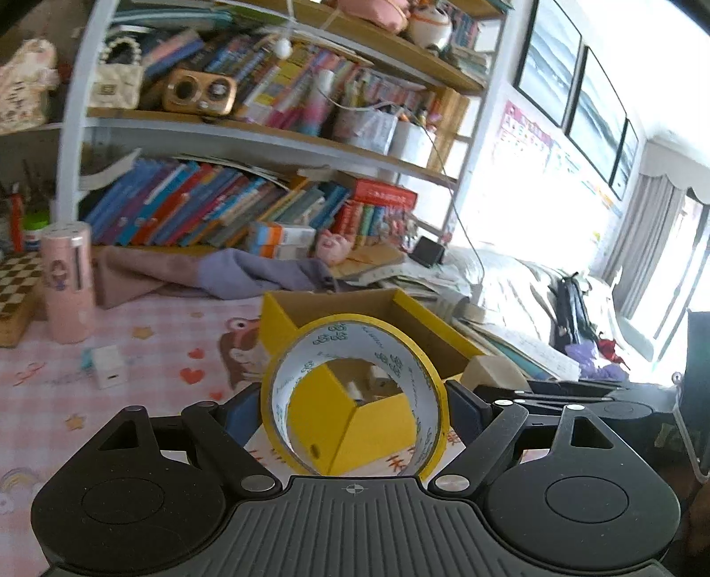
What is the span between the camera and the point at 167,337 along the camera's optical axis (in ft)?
1.481

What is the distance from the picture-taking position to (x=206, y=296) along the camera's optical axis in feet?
1.931

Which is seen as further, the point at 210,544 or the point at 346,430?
the point at 346,430

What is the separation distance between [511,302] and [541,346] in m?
0.703

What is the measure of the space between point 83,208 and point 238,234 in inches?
14.81

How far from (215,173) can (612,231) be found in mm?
3379

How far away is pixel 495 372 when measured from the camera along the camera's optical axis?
0.774 feet

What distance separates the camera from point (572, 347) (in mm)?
1514

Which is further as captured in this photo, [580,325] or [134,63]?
[580,325]

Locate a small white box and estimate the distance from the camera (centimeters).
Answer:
(107, 366), 32.2 centimeters

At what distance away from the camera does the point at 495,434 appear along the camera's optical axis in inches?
3.06

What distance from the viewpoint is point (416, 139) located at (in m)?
0.713

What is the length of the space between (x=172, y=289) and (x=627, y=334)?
3.455m

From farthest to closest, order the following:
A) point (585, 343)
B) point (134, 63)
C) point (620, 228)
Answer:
1. point (620, 228)
2. point (585, 343)
3. point (134, 63)

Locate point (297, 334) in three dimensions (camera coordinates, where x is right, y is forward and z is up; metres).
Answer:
(-0.026, 0.144, -0.012)

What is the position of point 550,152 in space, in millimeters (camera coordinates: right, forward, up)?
(1067, 1453, 842)

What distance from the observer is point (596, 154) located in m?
1.679

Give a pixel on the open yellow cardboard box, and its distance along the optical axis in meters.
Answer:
(275, 320), 0.396 meters

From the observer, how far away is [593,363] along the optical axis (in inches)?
53.47
